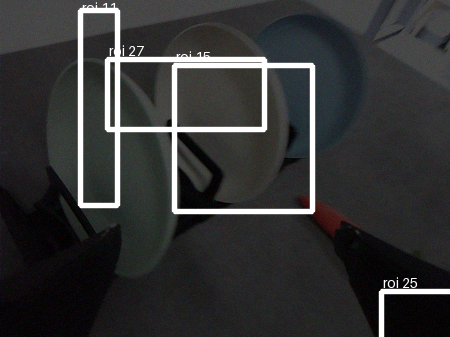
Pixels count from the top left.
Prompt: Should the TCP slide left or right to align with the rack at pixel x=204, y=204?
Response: left

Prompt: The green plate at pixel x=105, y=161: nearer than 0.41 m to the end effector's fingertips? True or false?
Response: true

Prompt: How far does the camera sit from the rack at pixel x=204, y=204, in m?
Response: about 0.398 m

